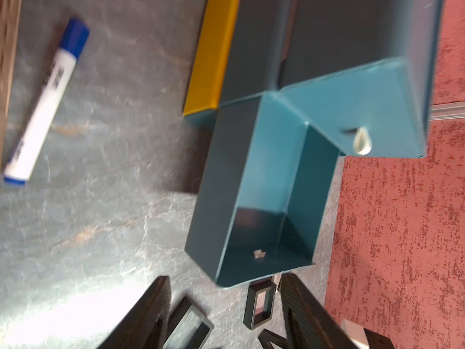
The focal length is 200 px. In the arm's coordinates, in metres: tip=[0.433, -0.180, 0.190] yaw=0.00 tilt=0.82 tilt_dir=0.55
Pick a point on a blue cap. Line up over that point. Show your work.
Blue cap: at (76, 34)
Going straight down, the gripper lands at: (122, 211)
Gap right in the picture ≈ -0.036 m
Gap up in the picture ≈ 0.162 m
Picture right, in the arm's axes = (cos(yaw), sin(yaw)) = (cos(0.00), sin(0.00)) = (1.000, 0.000)
Picture up, in the arm's axes = (-sin(yaw), cos(yaw)) = (0.000, 1.000)
Move = gap right × picture right + gap up × picture up = -0.036 × (1.000, 0.000) + 0.162 × (0.000, 1.000) = (-0.036, 0.162) m
Target = tip + move = (0.433, -0.180) + (-0.036, 0.162) = (0.397, -0.018) m
Distance to move = √((-0.036)² + 0.162²) = 0.166 m
Lined up already (within 0.02 m)? 0.166 ≥ 0.02, so no
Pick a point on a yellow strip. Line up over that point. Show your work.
Yellow strip: at (212, 66)
Going straight down, the gripper lands at: (122, 211)
Gap right in the picture ≈ 0.084 m
Gap up in the picture ≈ 0.155 m
Picture right, in the arm's axes = (cos(yaw), sin(yaw)) = (cos(0.00), sin(0.00)) = (1.000, 0.000)
Picture up, in the arm's axes = (-sin(yaw), cos(yaw)) = (0.000, 1.000)
Move = gap right × picture right + gap up × picture up = 0.084 × (1.000, 0.000) + 0.155 × (0.000, 1.000) = (0.084, 0.155) m
Target = tip + move = (0.433, -0.180) + (0.084, 0.155) = (0.517, -0.025) m
Distance to move = √(0.084² + 0.155²) = 0.176 m
Lined up already (within 0.02 m)? 0.176 ≥ 0.02, so no
